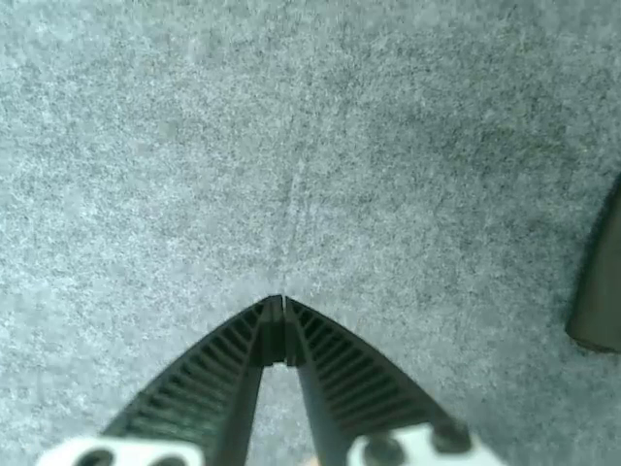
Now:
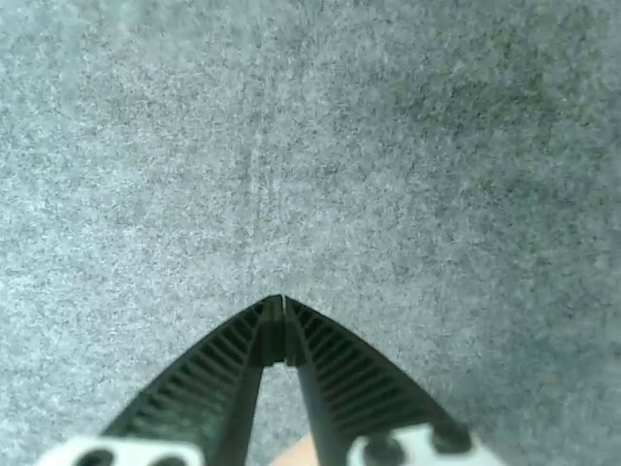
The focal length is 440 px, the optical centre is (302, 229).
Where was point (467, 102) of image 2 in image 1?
[495, 146]
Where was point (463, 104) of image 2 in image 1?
[491, 148]
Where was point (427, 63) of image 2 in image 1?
[460, 109]
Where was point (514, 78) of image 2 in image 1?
[540, 128]
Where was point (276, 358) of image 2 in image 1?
on the gripper
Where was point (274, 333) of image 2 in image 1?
on the gripper
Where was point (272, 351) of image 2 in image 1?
on the gripper
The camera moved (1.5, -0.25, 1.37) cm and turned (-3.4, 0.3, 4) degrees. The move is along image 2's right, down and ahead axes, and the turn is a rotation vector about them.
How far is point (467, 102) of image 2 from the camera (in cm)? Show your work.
Same point in image 1: (495, 146)
Lens distortion: small
Without the rotation = (495, 146) rotated by (3.4, -0.3, -4) degrees = (488, 105)
Disparity in x = 488 - 467 = 21 px
Pixels from centre = 488 - 302 = 186 px
Depth = (focal length × move right - pixels from centre × move ahead) / disparity = (440 × 1.5 - 186 × 1.37) / 21 = (660 - 254.82) / 21 = 405.18 / 21 = 19.3 cm
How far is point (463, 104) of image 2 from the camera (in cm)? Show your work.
Same point in image 1: (491, 148)
Lens distortion: small
Without the rotation = (491, 148) rotated by (3.4, -0.3, -4) degrees = (484, 108)
Disparity in x = 484 - 463 = 21 px
Pixels from centre = 484 - 302 = 182 px
Depth = (focal length × move right - pixels from centre × move ahead) / disparity = (440 × 1.5 - 182 × 1.37) / 21 = (660 - 249.34) / 21 = 410.66 / 21 = 19.6 cm
